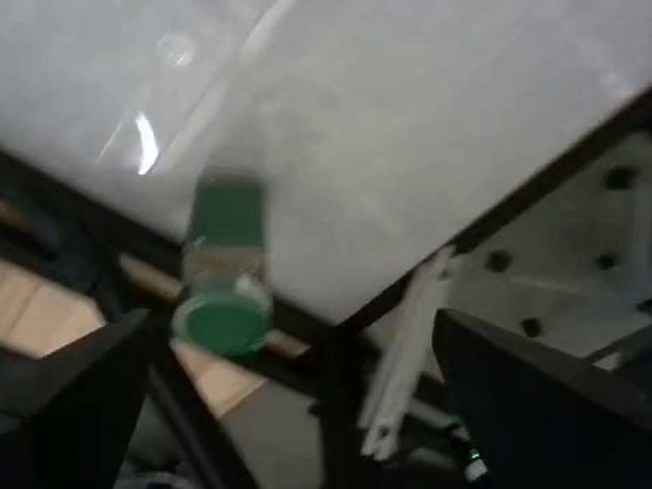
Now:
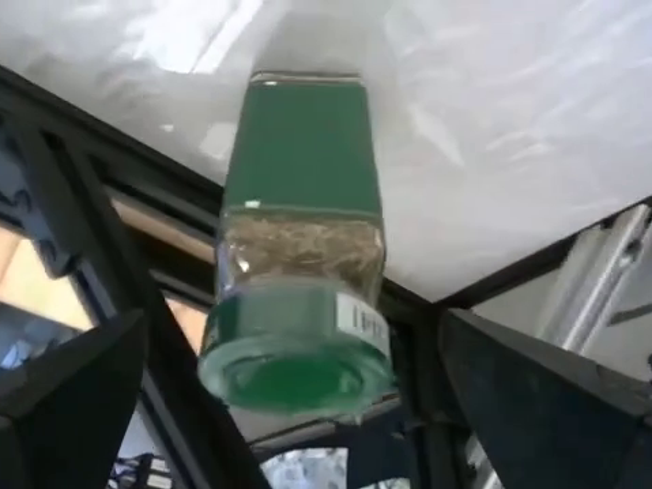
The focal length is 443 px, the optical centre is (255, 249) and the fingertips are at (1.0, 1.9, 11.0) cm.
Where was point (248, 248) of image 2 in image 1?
[197, 260]
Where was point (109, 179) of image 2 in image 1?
[118, 244]
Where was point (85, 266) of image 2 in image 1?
[103, 286]
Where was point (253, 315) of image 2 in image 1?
[199, 287]
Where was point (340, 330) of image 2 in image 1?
[239, 296]
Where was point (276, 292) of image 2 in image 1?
[211, 277]
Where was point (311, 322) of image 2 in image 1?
[227, 288]
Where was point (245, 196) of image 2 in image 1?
[198, 234]
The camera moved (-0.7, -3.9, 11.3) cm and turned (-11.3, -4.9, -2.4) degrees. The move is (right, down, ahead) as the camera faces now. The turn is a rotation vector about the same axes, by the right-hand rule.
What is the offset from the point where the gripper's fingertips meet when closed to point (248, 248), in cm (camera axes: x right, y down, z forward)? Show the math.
Match in image 1: (197, 260)
Lens distortion: small
Without the rotation = (197, 260) rotated by (11.3, 4.9, 2.4) degrees = (236, 170)
Shift in y = 170 - 248 = -78 px
Pixels from centre = 170 - 249 = -79 px
Depth = (focal length * move down - pixels from centre * move ahead) / shift = (443 * (-3.9) - (-79) * 11.3) / (-78) = (-1727.7 - (-892.7)) / (-78) = -835 / (-78) = 10.7 cm
Right of the camera = (x - centre x) * depth / focal length = (248 - 255) * 10.7 / 443 = -0.2 cm
Down from the camera = (y - centre y) * depth / focal length = (248 - 249) * 10.7 / 443 = 0.0 cm
Offset = (right, down, depth) - fingertips = (-0.2, 0.0, 10.7) - (1.0, 1.9, 11.0) = (-1.2, -1.9, -0.3) cm
Between the fingers? no
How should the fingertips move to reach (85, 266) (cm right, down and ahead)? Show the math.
Match in image 1: (103, 286)
Lens distortion: small
Without the rotation = (103, 286) rotated by (11.3, 4.9, 2.4) degrees = (144, 193)
Shift in y = 193 - 266 = -73 px
Pixels from centre = 193 - 249 = -56 px
Depth = (focal length * move down - pixels from centre * move ahead) / shift = (443 * (-3.9) - (-56) * 11.3) / (-73) = (-1727.7 - (-632.8)) / (-73) = -1094.9 / (-73) = 15.0 cm
Right of the camera = (x - centre x) * depth / focal length = (85 - 255) * 15.0 / 443 = -5.8 cm
Down from the camera = (y - centre y) * depth / focal length = (266 - 249) * 15.0 / 443 = 0.6 cm
Offset = (right, down, depth) - fingertips = (-5.8, 0.6, 15.0) - (1.0, 1.9, 11.0) = (-6.8, -1.3, 4.0) cm
Between the fingers? no
